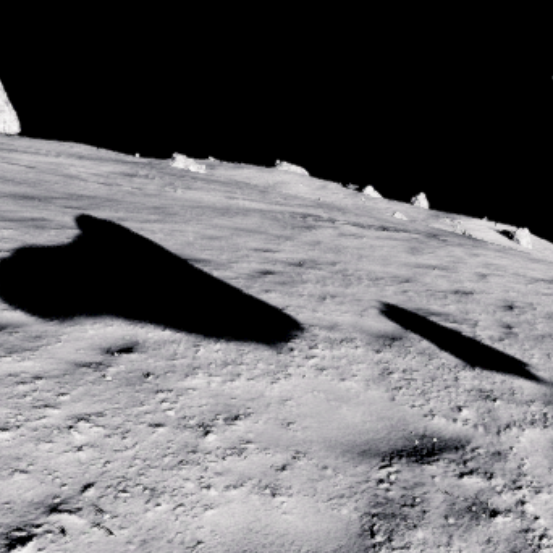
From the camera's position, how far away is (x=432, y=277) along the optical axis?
10848 mm

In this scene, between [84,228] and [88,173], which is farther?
[88,173]

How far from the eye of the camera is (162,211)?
13.5 meters

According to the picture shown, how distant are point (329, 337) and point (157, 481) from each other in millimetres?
3196

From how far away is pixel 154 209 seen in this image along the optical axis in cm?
1350

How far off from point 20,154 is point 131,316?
16321 millimetres

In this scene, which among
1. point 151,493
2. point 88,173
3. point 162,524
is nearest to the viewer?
point 162,524

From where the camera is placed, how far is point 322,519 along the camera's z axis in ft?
10.1

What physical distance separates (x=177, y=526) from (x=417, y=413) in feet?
7.95

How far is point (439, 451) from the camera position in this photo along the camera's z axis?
155 inches

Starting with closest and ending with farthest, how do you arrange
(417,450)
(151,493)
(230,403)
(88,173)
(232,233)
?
(151,493) → (417,450) → (230,403) → (232,233) → (88,173)

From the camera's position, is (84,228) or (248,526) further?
(84,228)

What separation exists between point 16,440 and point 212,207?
12.5m

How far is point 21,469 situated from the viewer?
3.27m

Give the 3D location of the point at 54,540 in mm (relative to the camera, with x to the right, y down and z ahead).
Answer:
(-1045, 1293, 2771)

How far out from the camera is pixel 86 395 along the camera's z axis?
4.16 m

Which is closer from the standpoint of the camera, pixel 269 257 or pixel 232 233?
pixel 269 257

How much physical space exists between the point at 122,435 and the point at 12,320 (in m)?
2.20

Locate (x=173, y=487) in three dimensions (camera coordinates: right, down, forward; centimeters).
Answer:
(-57, 126, 324)

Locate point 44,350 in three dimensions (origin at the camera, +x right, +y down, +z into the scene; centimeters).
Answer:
(-188, 62, 480)

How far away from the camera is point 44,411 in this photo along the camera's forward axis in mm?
3885

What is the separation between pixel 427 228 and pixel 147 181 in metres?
11.8

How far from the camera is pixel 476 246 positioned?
1811cm
